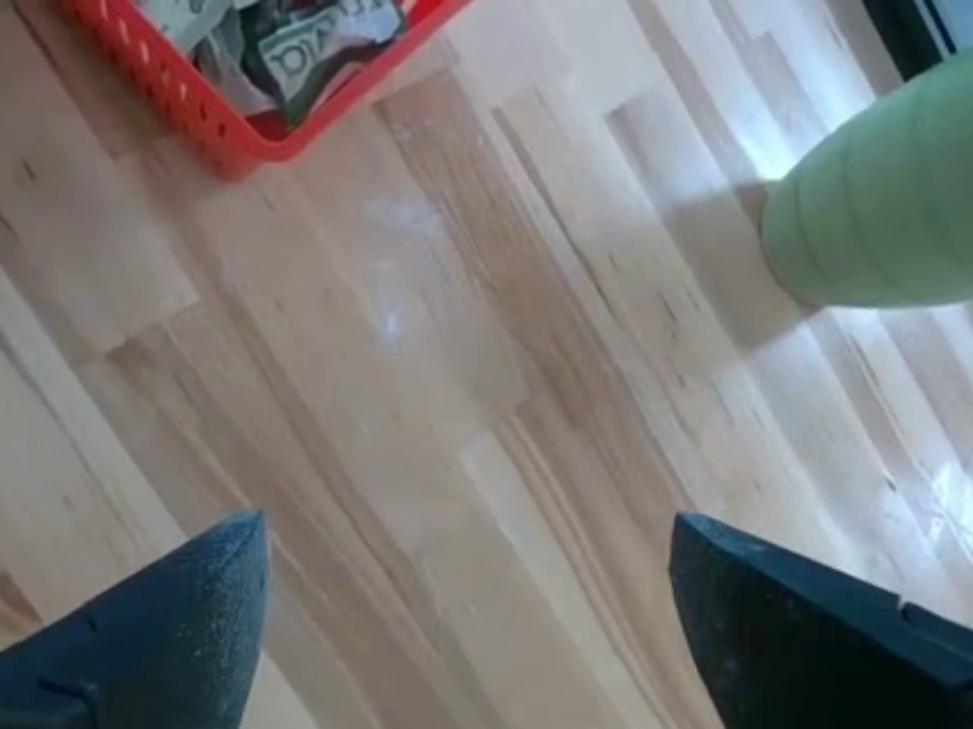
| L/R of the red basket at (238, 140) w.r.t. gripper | Left. |
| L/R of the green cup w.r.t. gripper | Right. |
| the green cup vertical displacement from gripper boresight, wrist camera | Up by 4cm. |
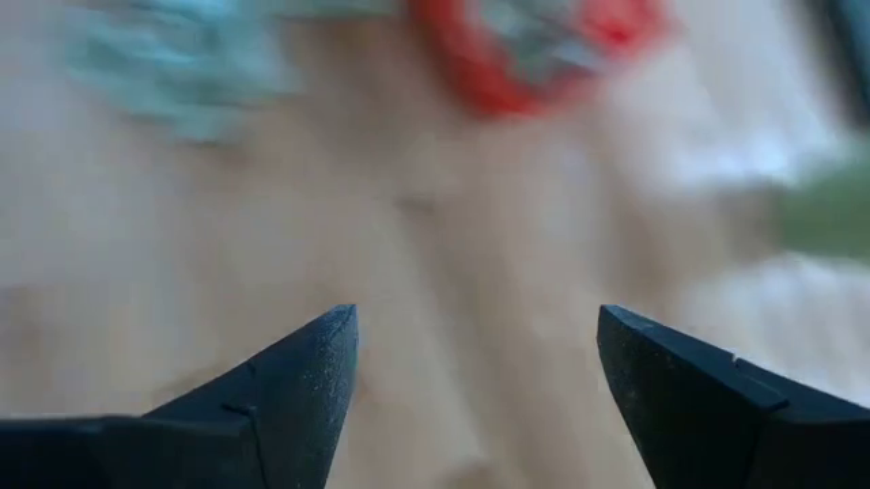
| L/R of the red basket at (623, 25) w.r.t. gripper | Right. |
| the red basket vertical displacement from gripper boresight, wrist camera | Up by 9cm. |
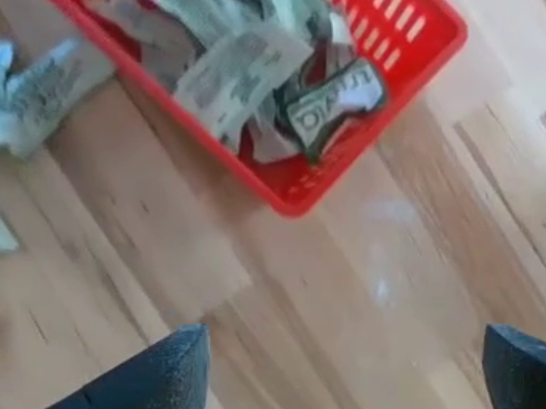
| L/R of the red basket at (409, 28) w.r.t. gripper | Right. |
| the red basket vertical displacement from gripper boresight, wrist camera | Up by 7cm. |
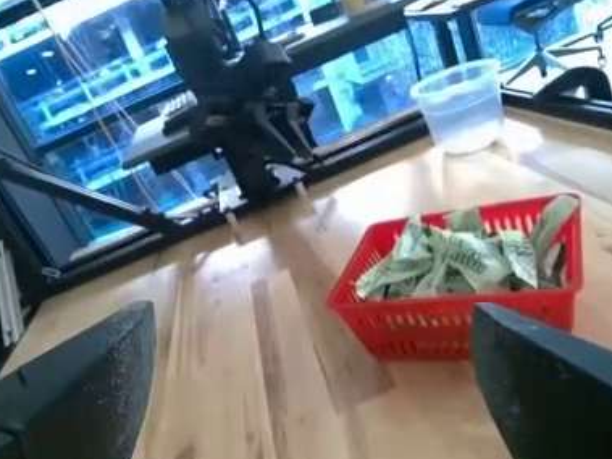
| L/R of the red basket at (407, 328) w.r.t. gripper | Right. |
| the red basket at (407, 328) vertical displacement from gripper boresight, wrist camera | Down by 12cm. |
